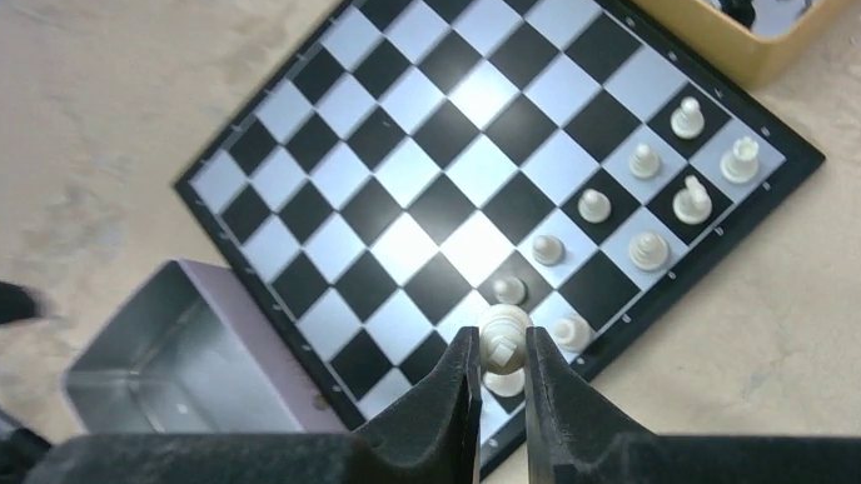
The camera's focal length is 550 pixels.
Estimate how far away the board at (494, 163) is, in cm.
31.2
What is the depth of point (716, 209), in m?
0.271
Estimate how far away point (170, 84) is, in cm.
39.8
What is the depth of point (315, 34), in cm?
34.8
